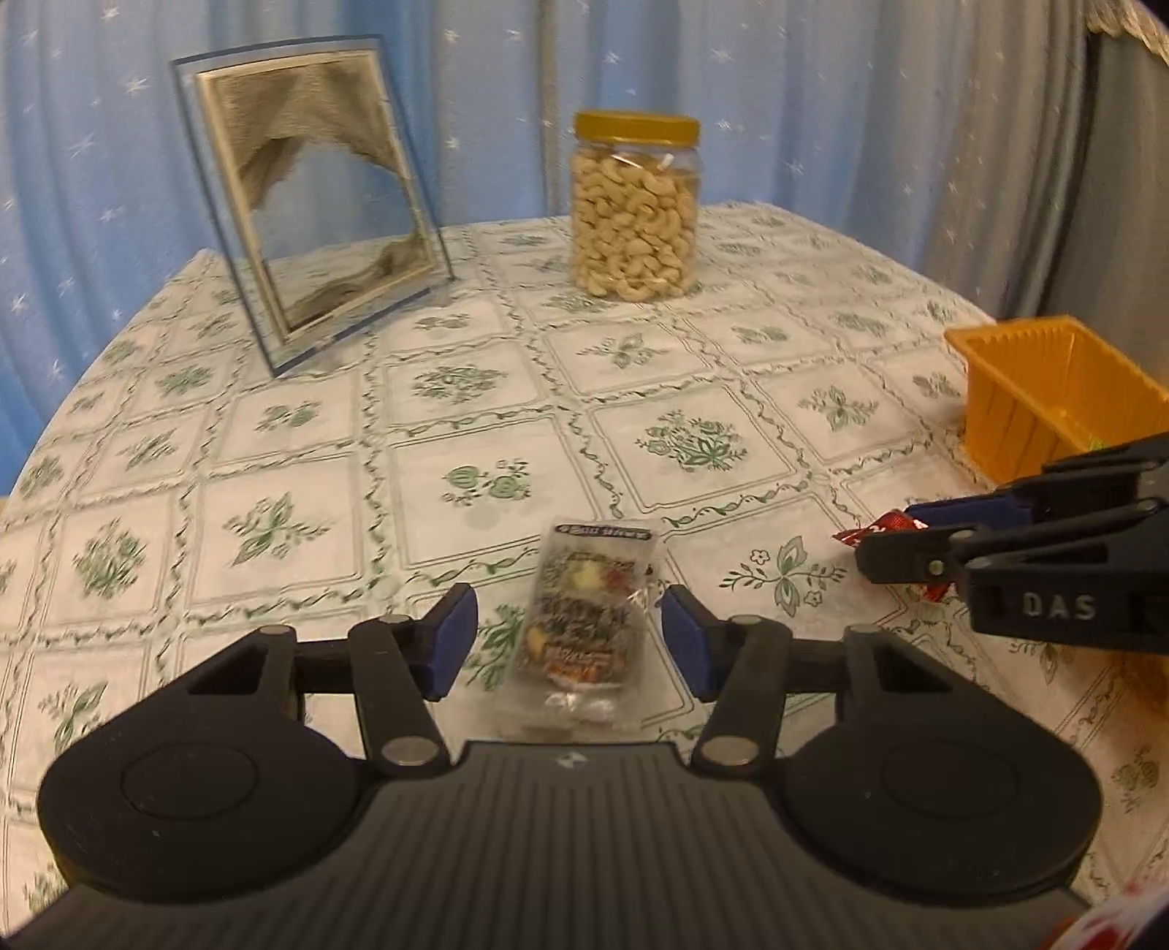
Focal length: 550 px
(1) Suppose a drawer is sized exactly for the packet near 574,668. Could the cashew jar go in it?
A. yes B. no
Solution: B.
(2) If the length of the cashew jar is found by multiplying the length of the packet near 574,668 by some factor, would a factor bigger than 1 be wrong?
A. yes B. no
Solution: B.
